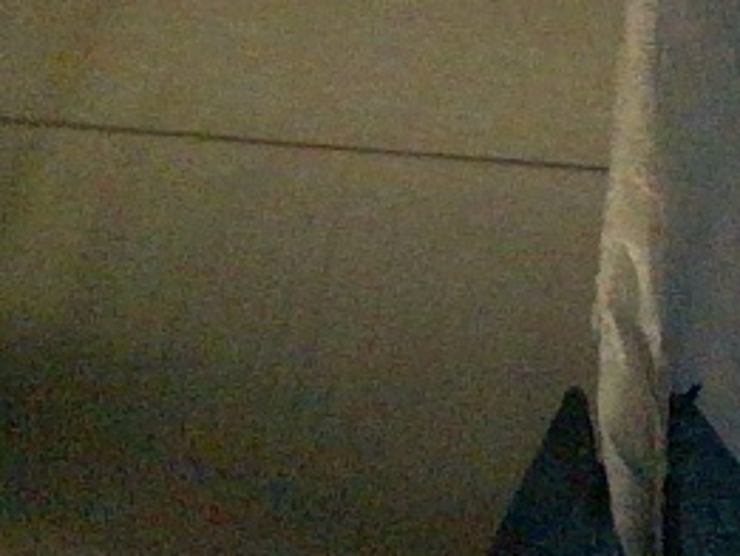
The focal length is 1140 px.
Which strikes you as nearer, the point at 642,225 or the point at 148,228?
the point at 642,225

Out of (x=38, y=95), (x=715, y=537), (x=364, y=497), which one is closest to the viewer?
(x=715, y=537)

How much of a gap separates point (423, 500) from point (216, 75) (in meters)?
0.138

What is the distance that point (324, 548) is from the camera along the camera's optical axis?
281 millimetres

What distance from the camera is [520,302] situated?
0.927 feet

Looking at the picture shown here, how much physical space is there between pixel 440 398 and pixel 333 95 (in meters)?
0.093

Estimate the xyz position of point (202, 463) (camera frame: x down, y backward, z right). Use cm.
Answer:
(4.6, -29.8, -4.1)

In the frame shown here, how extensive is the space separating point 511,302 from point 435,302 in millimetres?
20

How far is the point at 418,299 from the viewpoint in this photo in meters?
0.292

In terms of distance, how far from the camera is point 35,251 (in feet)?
1.104

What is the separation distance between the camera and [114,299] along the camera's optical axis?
1.058 ft

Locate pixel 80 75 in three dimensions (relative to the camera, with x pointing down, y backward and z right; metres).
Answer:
(-0.062, -0.351, -0.086)

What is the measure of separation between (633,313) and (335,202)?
0.229 metres

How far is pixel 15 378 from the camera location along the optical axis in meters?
0.325

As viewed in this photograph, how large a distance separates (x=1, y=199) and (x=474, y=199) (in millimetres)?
143

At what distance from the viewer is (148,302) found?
31.8cm

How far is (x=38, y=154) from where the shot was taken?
13.66 inches

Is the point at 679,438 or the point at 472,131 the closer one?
the point at 679,438

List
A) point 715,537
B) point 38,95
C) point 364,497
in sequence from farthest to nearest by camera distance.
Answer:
1. point 38,95
2. point 364,497
3. point 715,537

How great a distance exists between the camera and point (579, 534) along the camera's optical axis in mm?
78

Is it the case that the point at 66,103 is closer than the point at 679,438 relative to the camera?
No

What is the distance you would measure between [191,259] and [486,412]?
94 millimetres

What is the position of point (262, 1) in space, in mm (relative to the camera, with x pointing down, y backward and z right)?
(-82, -337, -32)
